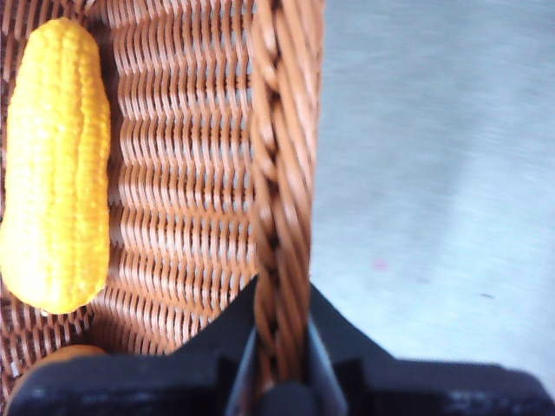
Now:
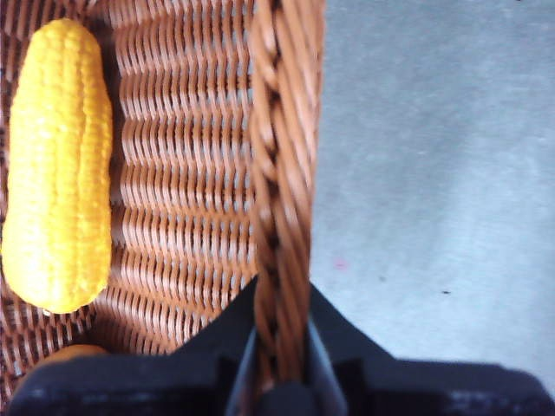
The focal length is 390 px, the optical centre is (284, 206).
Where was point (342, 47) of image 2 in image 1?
[396, 43]
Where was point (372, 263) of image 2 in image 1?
[416, 264]
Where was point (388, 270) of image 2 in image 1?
[433, 273]
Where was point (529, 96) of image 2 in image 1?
out of view
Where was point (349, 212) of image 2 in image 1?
[395, 212]
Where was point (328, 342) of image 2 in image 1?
on the gripper
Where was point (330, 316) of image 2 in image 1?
on the gripper
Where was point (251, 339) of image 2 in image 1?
on the gripper
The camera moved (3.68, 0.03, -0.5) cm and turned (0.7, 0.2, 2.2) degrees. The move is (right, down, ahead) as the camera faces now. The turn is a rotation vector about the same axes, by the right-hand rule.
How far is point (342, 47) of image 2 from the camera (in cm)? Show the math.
Match in image 1: (396, 43)
Lens distortion: small
Without the rotation = (396, 43) rotated by (-0.7, -0.2, -2.2) degrees = (388, 45)
Disparity in x = 388 - 342 = 46 px
Pixels from centre = 388 - 284 = 104 px
Depth = (focal length * move right - pixels from centre * move ahead) / disparity = (390 * 3.68 - 104 * (-0.5)) / 46 = (1435.2 - (-52)) / 46 = 1487.2 / 46 = 32.3 cm
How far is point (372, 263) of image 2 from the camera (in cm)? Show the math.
Match in image 1: (416, 264)
Lens distortion: small
Without the rotation = (416, 264) rotated by (-0.7, -0.2, -2.2) degrees = (417, 264)
Disparity in x = 417 - 372 = 45 px
Pixels from centre = 417 - 284 = 133 px
Depth = (focal length * move right - pixels from centre * move ahead) / disparity = (390 * 3.68 - 133 * (-0.5)) / 45 = (1435.2 - (-66.5)) / 45 = 1501.7 / 45 = 33.4 cm
